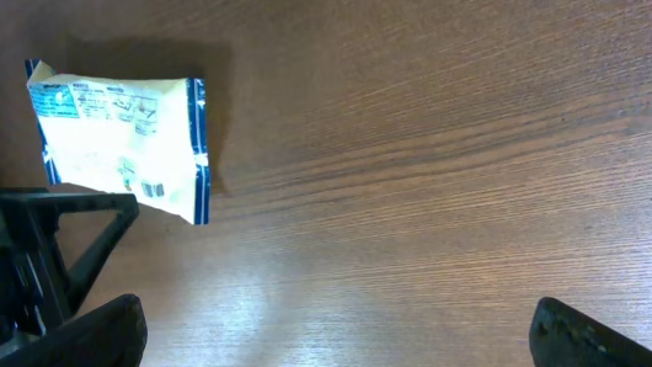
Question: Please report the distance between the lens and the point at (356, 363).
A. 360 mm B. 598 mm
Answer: A. 360 mm

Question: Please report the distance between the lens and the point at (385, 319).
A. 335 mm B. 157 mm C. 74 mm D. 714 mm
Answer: A. 335 mm

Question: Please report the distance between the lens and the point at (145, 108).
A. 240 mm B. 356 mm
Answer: B. 356 mm

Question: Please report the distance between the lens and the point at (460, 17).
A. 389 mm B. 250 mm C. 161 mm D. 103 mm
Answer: B. 250 mm

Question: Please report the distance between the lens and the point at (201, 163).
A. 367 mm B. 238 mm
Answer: A. 367 mm

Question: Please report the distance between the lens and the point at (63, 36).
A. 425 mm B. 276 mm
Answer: A. 425 mm

